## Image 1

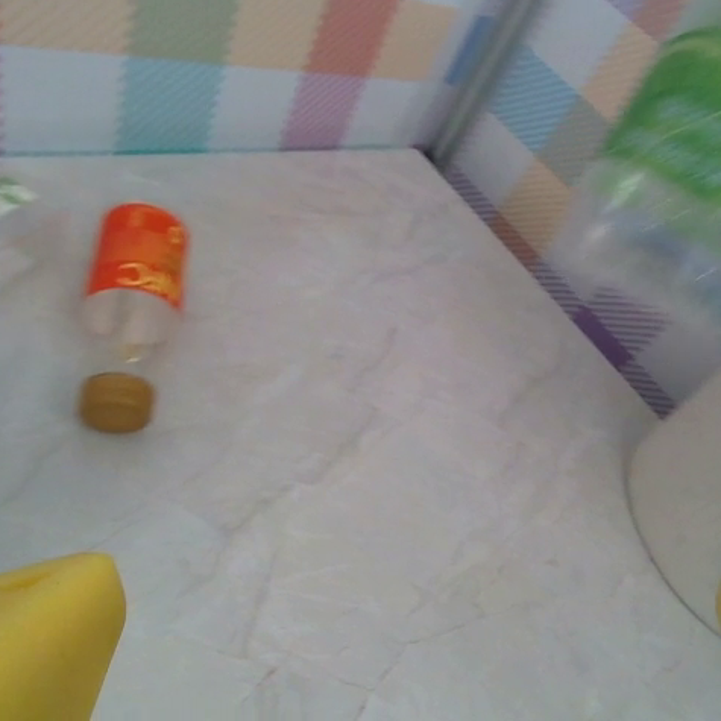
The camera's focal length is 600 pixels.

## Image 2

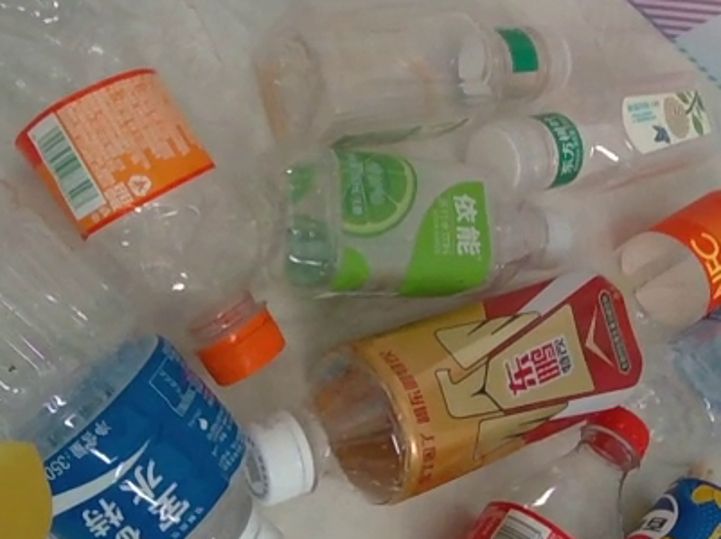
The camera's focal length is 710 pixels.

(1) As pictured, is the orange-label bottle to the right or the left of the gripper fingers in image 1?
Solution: left
